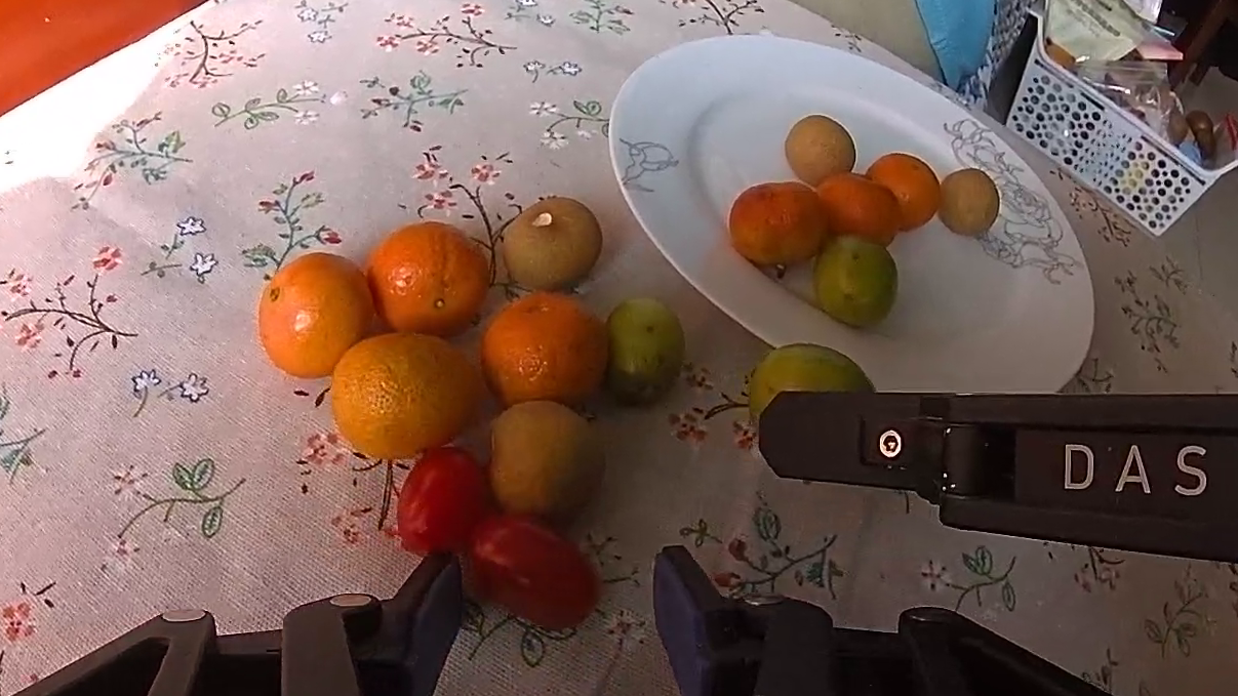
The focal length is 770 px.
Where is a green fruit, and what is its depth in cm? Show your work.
Location: (645, 346)
Edge pixels: (644, 298), (646, 404)
Apparent size = sqrt((646 - 644)**2 + (404 - 298)**2) = 106 px
True size ~ 2.9 cm
Distance = focal length * true size / apparent size = 770 * 2.9 / 106 = 21.1 cm
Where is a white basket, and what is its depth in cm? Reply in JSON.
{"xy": [1096, 136], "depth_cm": 96.5}
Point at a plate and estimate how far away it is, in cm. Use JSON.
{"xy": [666, 106], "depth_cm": 28.0}
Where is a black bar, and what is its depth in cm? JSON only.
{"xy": [1076, 469], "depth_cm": 7.9}
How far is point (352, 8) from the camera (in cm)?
31.6
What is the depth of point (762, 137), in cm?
28.9
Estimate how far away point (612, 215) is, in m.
0.255
